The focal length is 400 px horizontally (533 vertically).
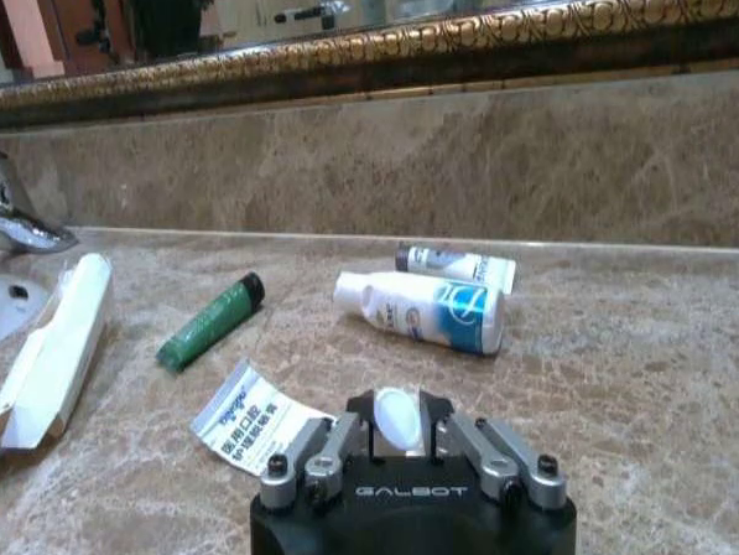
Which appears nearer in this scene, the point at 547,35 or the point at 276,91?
the point at 547,35

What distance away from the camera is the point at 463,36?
15.52 inches

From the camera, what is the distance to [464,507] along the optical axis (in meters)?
0.116

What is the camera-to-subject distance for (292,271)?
1.491ft

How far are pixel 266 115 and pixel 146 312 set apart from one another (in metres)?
0.223

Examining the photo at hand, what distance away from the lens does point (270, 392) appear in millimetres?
289

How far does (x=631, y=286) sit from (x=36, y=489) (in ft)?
1.462

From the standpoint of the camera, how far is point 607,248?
0.397m

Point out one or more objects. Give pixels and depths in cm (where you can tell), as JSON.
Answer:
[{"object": "small white tube", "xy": [400, 419]}, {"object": "small white packet", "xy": [246, 419], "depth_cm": 27.1}, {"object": "little green stick", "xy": [209, 322], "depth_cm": 35.4}]

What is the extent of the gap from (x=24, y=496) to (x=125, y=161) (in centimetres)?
46.2

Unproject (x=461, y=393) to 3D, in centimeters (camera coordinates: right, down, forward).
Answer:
(6.1, 5.8, 27.0)

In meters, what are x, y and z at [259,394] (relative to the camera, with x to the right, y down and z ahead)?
(-0.078, 0.062, 0.287)

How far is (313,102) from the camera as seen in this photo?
482mm

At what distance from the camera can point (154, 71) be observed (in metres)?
0.537

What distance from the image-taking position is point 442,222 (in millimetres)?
461

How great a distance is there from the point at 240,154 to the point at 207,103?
6.6 cm

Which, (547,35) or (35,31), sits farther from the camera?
(35,31)

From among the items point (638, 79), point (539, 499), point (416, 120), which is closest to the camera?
point (539, 499)
